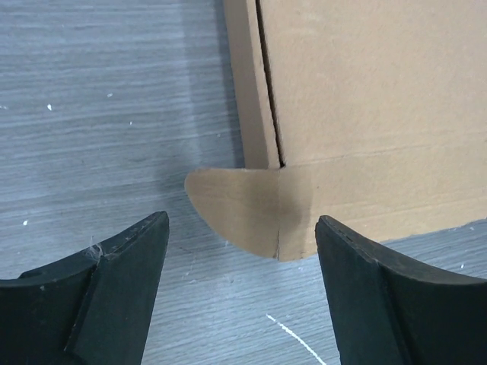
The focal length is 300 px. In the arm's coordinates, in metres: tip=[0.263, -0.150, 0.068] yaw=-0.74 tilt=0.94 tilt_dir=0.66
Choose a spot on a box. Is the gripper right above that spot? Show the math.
Box: at (361, 94)
Spot straight below the gripper: (235, 216)
Error right in the image ≈ 0.067 m
Error up in the image ≈ 0.068 m
Image right, in the arm's axes = (cos(yaw), sin(yaw)) = (cos(-0.74), sin(-0.74)) = (0.738, -0.674)
Image up, in the arm's axes = (-sin(yaw), cos(yaw)) = (0.674, 0.738)
Move = error right × image right + error up × image up = 0.067 × (0.738, -0.674) + 0.068 × (0.674, 0.738) = (0.095, 0.005) m
Target = tip + move = (0.263, -0.150) + (0.095, 0.005) = (0.358, -0.145) m
Length of the move = √(0.095² + 0.005²) = 0.095 m
Lined up (within 0.02 m)? 0.095 ≥ 0.02, so no
